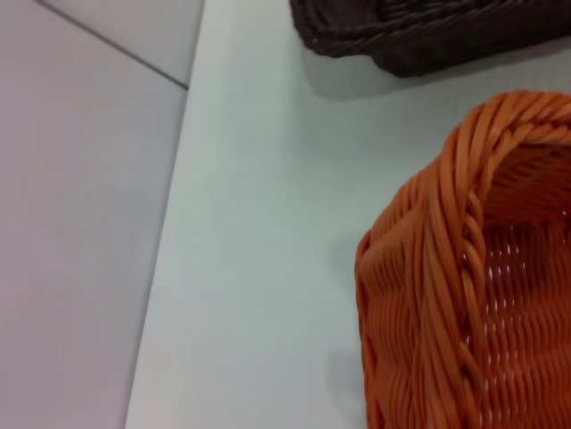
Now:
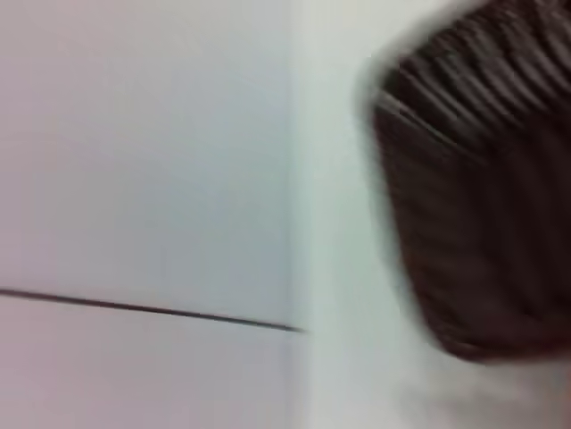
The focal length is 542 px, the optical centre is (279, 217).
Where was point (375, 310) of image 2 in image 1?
[272, 75]
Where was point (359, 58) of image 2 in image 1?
out of view
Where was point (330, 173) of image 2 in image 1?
out of view
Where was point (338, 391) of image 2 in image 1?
[229, 147]
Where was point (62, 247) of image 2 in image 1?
out of view
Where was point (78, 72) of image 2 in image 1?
out of view
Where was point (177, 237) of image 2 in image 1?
out of view
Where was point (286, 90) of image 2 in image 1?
out of view
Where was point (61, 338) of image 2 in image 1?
out of view
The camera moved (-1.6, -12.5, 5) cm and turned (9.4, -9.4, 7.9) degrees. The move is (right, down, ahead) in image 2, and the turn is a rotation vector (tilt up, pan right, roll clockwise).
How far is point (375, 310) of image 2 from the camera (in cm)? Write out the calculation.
Same point in image 1: (272, 75)
Lens distortion: small
Corrected for the turn = (272, 75) rotated by (-9.4, 9.4, -7.9) degrees = (347, 162)
Parallax in y = 162 − 310 = -148 px
Pixels from centre = 162 − 217 = -55 px
Depth = (focal length × move down − pixels from centre × move ahead) ÷ parallax = (542 × (-12.5) − (-55) × 5) ÷ (-148) = (-6775 − (-275)) ÷ (-148) = -6500 ÷ (-148) = 43.9 cm
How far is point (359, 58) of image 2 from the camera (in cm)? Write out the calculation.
Same point in image 1: out of view, so can't triangulate
Depth by eye ≈ 49.8 cm
